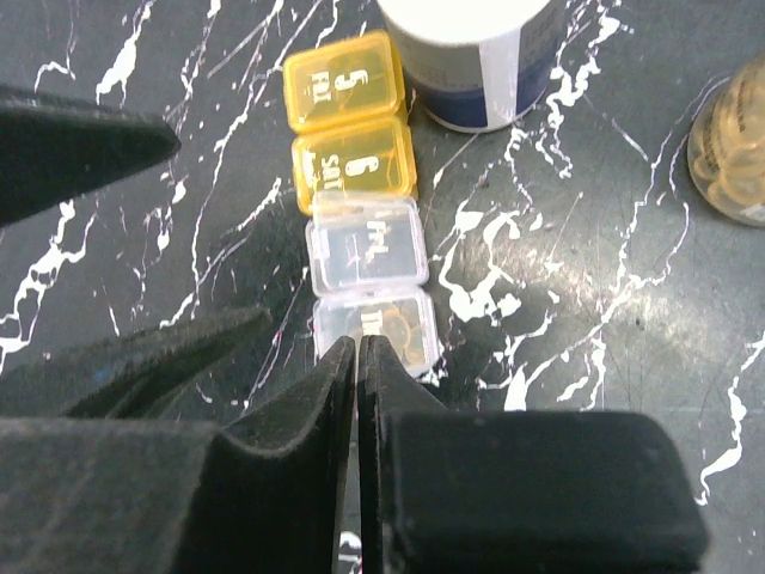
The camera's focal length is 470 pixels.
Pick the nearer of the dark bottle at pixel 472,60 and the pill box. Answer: That's the dark bottle.
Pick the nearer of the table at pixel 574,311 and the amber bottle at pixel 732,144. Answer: That's the amber bottle.
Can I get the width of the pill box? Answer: Just about 0.039 meters.
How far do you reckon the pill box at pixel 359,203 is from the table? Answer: They're about 0.082 meters apart.
